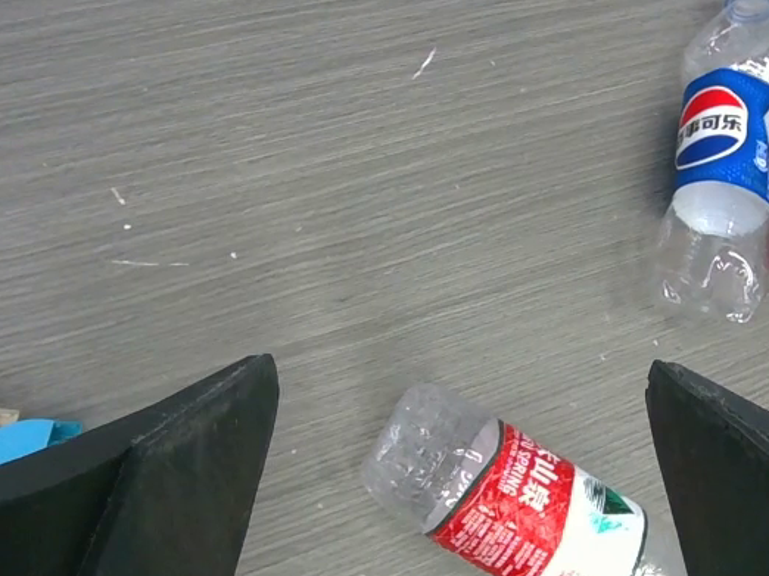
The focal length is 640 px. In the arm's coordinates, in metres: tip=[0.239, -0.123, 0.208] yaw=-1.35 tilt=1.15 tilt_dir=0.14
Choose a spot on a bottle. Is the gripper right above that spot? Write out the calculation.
Bottle: pixel (482, 489)
Going straight down, the gripper lands at: (405, 418)
Offset right in the picture ≈ 0.033 m
Offset up in the picture ≈ -0.031 m
Picture right, in the arm's axes = (cos(yaw), sin(yaw)) = (cos(-1.35), sin(-1.35)) = (0.219, -0.976)
Picture up, in the arm's axes = (-sin(yaw), cos(yaw)) = (0.976, 0.219)
Move = offset right × picture right + offset up × picture up = 0.033 × (0.219, -0.976) + (-0.031) × (0.976, 0.219) = (-0.023, -0.039) m
Goal = tip + move = (0.239, -0.123) + (-0.023, -0.039) = (0.216, -0.162) m
Distance to move = √((-0.023)² + (-0.039)²) = 0.045 m
Lined up (within 0.02 m)? 0.045 ≥ 0.02, so no
